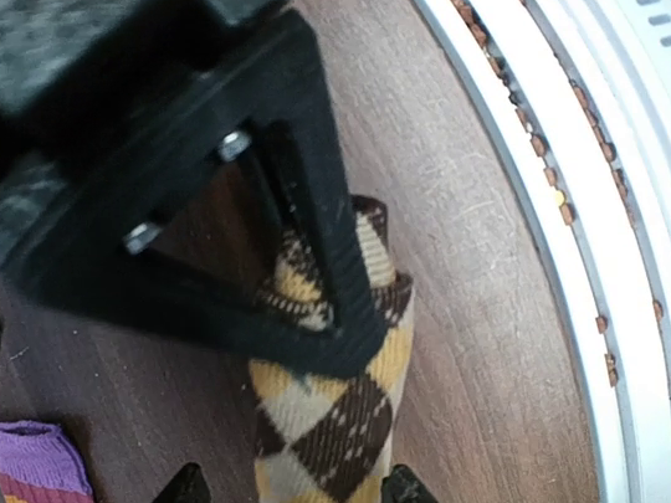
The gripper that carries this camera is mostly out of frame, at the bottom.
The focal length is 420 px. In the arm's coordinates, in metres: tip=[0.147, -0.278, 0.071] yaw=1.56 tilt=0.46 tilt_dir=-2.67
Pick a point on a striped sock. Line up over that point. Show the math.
Striped sock: at (31, 475)
Spot straight below the gripper: (298, 477)
Error right in the image ≈ -0.160 m
Error up in the image ≈ -0.063 m
Image right, in the arm's axes = (cos(yaw), sin(yaw)) = (cos(1.56), sin(1.56)) = (0.011, 1.000)
Image up, in the arm's axes = (-sin(yaw), cos(yaw)) = (-1.000, 0.011)
Move = error right × image right + error up × image up = -0.160 × (0.011, 1.000) + (-0.063) × (-1.000, 0.011) = (0.061, -0.161) m
New position = tip + move = (0.147, -0.278) + (0.061, -0.161) = (0.208, -0.439) m
Length of the move = √(0.061² + (-0.161)²) = 0.172 m
Lined up to begin with (within 0.02 m)? 0.172 ≥ 0.02, so no
